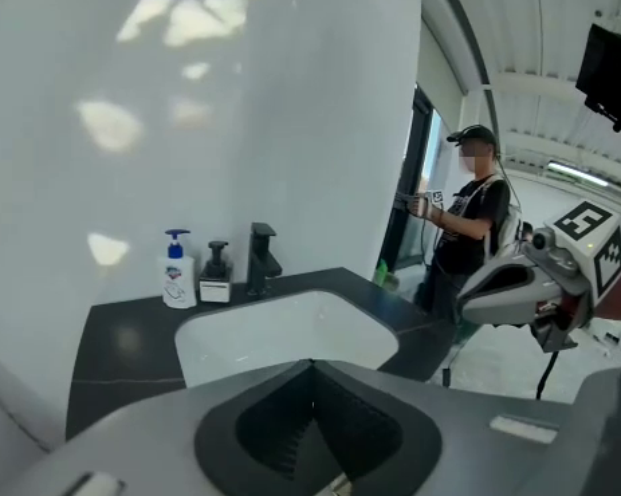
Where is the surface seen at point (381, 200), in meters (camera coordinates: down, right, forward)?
(-0.213, 0.312, 0.860)

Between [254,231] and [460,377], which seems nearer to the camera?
[254,231]

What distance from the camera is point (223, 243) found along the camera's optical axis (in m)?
0.435

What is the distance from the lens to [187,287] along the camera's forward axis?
38.7cm

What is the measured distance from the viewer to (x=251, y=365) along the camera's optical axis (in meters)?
0.415

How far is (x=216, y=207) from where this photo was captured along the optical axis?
1.485 feet

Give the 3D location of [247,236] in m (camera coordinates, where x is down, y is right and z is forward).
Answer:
(-0.031, -0.167, 0.525)

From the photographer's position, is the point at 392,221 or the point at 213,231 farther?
the point at 392,221

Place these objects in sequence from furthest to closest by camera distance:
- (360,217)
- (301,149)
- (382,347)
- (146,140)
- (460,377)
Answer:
1. (460,377)
2. (360,217)
3. (301,149)
4. (382,347)
5. (146,140)

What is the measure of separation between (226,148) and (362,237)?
2.055ft

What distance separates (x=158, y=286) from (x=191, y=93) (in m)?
0.432

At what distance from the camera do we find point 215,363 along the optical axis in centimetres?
37.4

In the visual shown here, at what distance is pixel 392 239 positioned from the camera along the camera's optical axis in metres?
1.655

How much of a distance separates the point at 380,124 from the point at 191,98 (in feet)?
2.149

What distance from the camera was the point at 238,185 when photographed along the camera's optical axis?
0.469 meters

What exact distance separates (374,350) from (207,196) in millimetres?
525

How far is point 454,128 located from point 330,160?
188.9 cm

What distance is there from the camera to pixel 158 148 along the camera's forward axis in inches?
13.20

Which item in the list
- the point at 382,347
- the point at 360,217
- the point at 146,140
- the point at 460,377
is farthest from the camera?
the point at 460,377

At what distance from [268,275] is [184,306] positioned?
0.207 meters

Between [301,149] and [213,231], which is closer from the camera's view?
[213,231]

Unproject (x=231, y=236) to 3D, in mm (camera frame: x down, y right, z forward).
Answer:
(-31, -200, 496)

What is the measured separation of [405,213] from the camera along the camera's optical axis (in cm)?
156.1
